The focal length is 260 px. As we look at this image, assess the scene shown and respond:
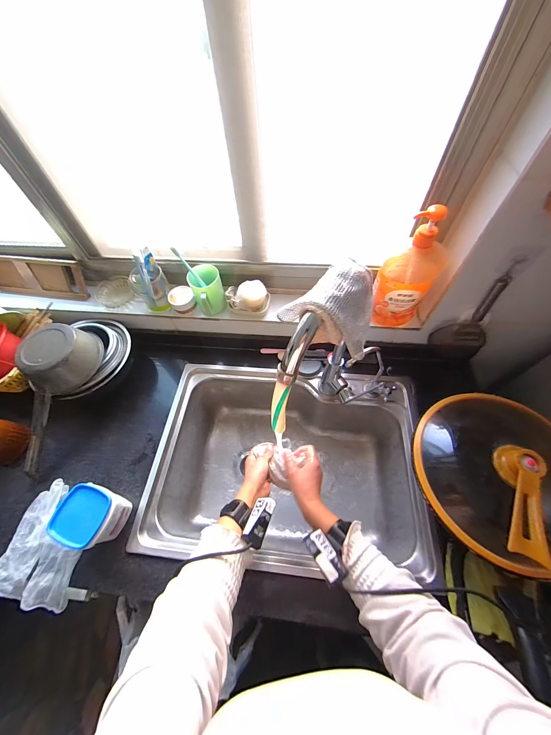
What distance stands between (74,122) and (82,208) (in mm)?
159

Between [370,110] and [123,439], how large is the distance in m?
0.879

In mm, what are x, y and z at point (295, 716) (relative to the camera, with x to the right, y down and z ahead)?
(18, 306, 229)

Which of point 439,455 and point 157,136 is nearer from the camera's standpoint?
point 439,455

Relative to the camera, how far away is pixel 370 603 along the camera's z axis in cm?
34.2

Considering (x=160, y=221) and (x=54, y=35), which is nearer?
(x=54, y=35)

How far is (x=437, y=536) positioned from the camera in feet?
1.671

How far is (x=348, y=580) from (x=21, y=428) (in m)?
0.811

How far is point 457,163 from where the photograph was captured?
0.438 m

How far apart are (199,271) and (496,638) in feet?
2.985

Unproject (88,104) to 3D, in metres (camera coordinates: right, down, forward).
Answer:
(-0.397, -0.560, 0.554)

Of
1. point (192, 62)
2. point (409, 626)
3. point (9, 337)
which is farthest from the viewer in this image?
point (9, 337)

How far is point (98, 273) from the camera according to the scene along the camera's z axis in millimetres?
781

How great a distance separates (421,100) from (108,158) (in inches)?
26.45

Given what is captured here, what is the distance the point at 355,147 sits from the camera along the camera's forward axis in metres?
0.507

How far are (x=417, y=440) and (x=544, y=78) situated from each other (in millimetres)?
558

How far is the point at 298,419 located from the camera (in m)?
0.862

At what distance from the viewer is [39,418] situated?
596 millimetres

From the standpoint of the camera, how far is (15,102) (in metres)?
0.470

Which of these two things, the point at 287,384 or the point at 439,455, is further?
the point at 439,455

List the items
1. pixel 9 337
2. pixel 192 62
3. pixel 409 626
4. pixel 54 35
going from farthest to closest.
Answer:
pixel 9 337 > pixel 192 62 > pixel 54 35 > pixel 409 626

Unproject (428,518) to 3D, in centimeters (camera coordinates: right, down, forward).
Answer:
(31.0, 30.4, 52.7)

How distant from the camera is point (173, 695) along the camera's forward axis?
0.225 m
